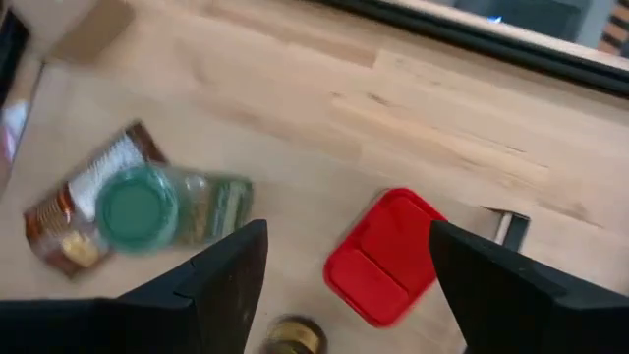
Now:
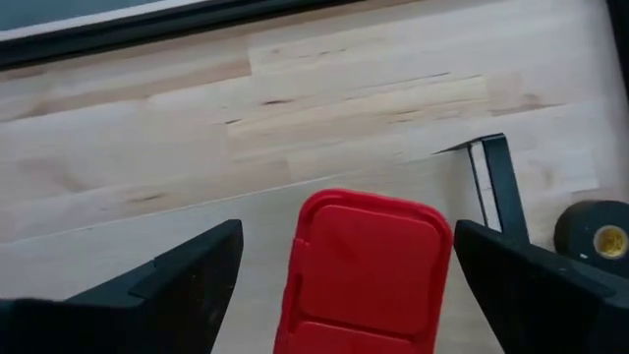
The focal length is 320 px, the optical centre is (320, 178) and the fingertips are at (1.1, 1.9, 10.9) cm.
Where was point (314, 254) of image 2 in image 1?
[383, 218]
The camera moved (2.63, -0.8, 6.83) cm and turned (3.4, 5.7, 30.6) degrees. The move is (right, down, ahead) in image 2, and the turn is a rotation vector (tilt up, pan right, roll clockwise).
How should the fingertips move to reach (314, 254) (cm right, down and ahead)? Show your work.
Match in image 1: (383, 218)
Lens distortion: small
Without the rotation = (383, 218) rotated by (-3.4, -5.7, -30.6) degrees = (368, 207)
Parallax in x = 368 − 314 = 54 px
Pixels from centre = 368 − 320 = 48 px
Depth = (focal length × move right − pixels from centre × move ahead) / parallax = (320 × 2.63 − 48 × 6.83) / 54 = (841.6 − 327.84) / 54 = 513.76 / 54 = 9.5 cm
Right of the camera = (x − centre x) × depth / focal length = (314 − 320) × 9.5 / 320 = -0.2 cm
Down from the camera = (y − centre y) × depth / focal length = (254 − 178) × 9.5 / 320 = 2.3 cm
Offset = (right, down, depth) − fingertips = (-0.2, 2.3, 9.5) − (1.1, 1.9, 10.9) = (-1.3, 0.4, -1.4) cm
If I closed now, would that point be between the fingertips? yes
